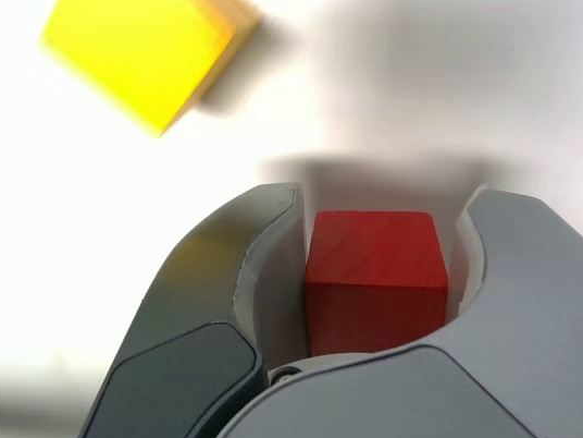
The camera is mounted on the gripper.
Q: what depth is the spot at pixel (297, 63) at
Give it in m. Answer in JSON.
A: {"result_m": 0.150}
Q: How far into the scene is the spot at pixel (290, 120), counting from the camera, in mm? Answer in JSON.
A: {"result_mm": 161}
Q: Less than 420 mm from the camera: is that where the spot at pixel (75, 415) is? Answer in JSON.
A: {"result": true}
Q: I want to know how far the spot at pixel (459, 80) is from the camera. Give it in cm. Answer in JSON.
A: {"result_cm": 14.6}
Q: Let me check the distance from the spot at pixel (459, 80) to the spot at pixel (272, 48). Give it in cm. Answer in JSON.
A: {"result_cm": 6.6}
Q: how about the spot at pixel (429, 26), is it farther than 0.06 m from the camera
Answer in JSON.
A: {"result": true}
